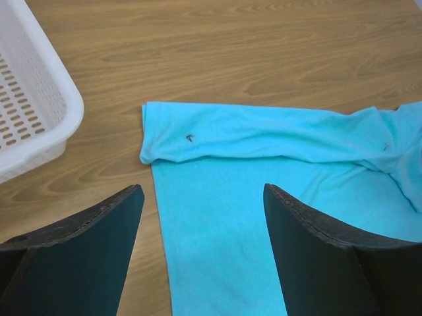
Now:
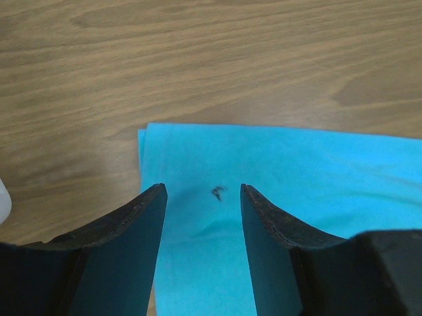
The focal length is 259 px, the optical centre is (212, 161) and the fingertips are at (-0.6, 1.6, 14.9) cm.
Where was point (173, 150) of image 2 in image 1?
[162, 116]
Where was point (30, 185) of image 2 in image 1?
[75, 140]
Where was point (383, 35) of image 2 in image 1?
[264, 64]
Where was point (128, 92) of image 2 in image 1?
[133, 90]
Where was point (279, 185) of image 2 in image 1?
[224, 132]
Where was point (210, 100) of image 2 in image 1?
[179, 93]
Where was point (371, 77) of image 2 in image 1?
[263, 82]
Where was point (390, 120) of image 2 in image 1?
[277, 101]
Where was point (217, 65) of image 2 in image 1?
[181, 78]
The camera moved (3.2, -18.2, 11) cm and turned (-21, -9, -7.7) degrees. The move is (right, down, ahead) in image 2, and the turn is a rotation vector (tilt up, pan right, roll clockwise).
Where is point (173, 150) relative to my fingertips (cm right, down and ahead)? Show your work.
Match in image 1: (162, 116)
Lens distortion: small
Without the rotation = (162, 116) rotated by (21, 9, 7.7) degrees = (214, 4)
Disparity in y = 4 - 150 = -146 px
Pixels from centre = 4 - 161 = -157 px
Depth = (focal length × move down - pixels from centre × move ahead) / disparity = (259 × (-18.2) - (-157) × 11) / (-146) = (-4713.8 - (-1727)) / (-146) = -2986.8 / (-146) = 20.5 cm
Right of the camera = (x - centre x) × depth / focal length = (173 - 212) × 20.5 / 259 = -3.1 cm
Down from the camera = (y - centre y) × depth / focal length = (150 - 161) × 20.5 / 259 = -0.9 cm
Offset = (right, down, depth) - fingertips = (-3.1, -0.9, 20.5) - (-0.6, 1.6, 14.9) = (-2.5, -2.5, 5.6) cm
Would the fingertips close on that exact spot? no
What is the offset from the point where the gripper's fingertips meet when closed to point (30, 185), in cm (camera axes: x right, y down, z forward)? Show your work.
Match in image 1: (75, 140)
Lens distortion: small
Without the rotation = (75, 140) rotated by (21, 9, 7.7) degrees = (122, 25)
Disparity in y = 25 - 185 = -160 px
Pixels from centre = 25 - 161 = -136 px
Depth = (focal length × move down - pixels from centre × move ahead) / disparity = (259 × (-18.2) - (-136) × 11) / (-160) = (-4713.8 - (-1496)) / (-160) = -3217.8 / (-160) = 20.1 cm
Right of the camera ≈ -14.4 cm
Down from the camera ≈ 1.9 cm
Offset = (right, down, depth) - fingertips = (-14.4, 1.9, 20.1) - (-0.6, 1.6, 14.9) = (-13.8, 0.3, 5.2) cm
Would the fingertips close on that exact spot? no
